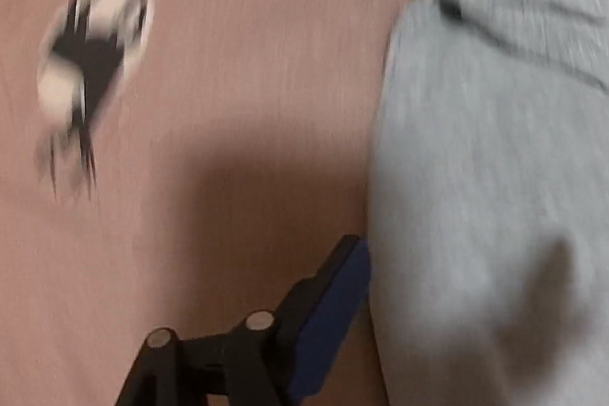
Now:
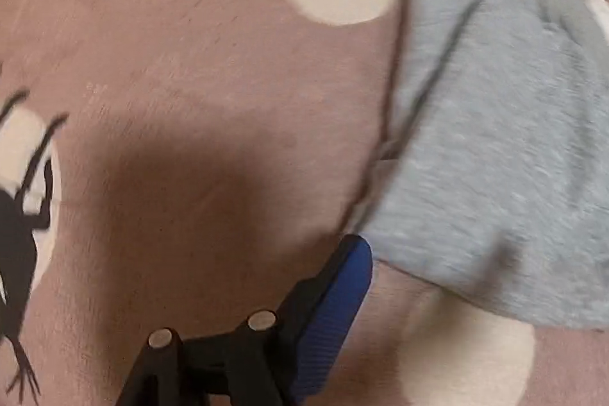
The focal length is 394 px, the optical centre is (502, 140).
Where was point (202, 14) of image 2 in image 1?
out of view
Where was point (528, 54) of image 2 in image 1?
out of view
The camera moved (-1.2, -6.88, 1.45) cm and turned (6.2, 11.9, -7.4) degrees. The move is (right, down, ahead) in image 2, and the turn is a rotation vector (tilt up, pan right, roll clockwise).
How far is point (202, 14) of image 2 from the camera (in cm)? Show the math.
Same point in image 1: out of view, so can't triangulate
Depth by eye ≈ 11.3 cm
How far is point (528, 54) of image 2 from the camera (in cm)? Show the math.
Same point in image 1: out of view, so can't triangulate
Depth by eye ≈ 22.6 cm
